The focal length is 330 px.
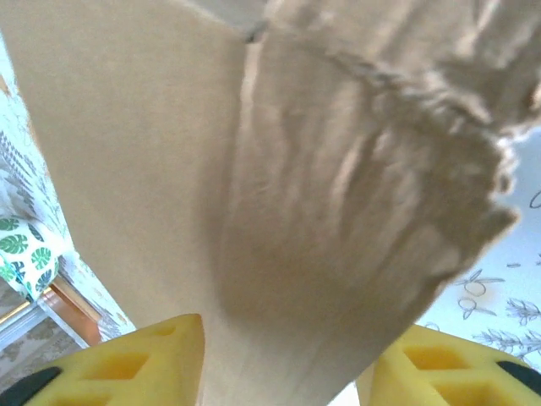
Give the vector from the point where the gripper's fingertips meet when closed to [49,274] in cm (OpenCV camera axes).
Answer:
(-25.7, 4.6, 28.0)

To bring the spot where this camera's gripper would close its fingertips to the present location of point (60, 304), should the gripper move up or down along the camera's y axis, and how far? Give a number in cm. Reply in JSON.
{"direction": "down", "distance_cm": 11.7}

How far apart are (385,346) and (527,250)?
0.219 ft

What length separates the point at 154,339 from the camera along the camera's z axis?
2.95 inches

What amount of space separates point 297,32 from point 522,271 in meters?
0.105

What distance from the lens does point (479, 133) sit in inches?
2.19

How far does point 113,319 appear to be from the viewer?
43.6 centimetres

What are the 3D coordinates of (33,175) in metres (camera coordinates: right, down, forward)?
(-0.237, -0.027, 0.322)

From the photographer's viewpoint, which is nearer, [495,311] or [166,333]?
[166,333]

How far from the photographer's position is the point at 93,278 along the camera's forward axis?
1.276 feet

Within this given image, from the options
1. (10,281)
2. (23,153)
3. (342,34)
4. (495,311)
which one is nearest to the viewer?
(342,34)

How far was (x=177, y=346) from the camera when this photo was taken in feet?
0.238

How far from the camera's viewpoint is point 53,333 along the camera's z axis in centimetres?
79.7

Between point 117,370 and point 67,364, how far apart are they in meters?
0.011

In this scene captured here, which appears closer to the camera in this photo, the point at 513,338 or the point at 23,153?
the point at 513,338

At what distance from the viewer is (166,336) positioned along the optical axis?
77 mm

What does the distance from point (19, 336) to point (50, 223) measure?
0.598 meters

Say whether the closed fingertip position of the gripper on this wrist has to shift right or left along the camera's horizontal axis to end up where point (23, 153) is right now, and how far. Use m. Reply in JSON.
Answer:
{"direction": "left", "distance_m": 0.236}

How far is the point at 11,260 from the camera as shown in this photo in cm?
33.2

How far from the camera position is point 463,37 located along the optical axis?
5.5 centimetres

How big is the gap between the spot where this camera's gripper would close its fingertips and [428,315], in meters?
0.079

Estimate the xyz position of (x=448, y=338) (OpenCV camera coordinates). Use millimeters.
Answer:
(39, 30, 72)

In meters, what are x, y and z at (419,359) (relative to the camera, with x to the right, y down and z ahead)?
(0.032, 0.034, 0.072)

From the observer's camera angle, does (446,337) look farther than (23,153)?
No

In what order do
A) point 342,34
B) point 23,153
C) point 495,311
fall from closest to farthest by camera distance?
1. point 342,34
2. point 495,311
3. point 23,153

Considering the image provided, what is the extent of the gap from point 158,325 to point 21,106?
0.865ft

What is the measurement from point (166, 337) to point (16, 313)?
954mm
